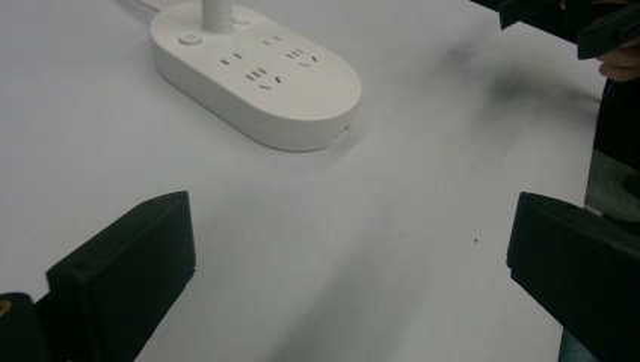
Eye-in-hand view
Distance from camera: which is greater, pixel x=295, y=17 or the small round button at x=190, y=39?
pixel x=295, y=17
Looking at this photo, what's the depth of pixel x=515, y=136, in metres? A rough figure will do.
0.30 metres
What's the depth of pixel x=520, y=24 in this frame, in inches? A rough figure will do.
18 inches
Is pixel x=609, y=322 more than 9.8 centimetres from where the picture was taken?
no
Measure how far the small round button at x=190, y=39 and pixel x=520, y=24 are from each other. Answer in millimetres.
465 millimetres
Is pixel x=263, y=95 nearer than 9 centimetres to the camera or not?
no
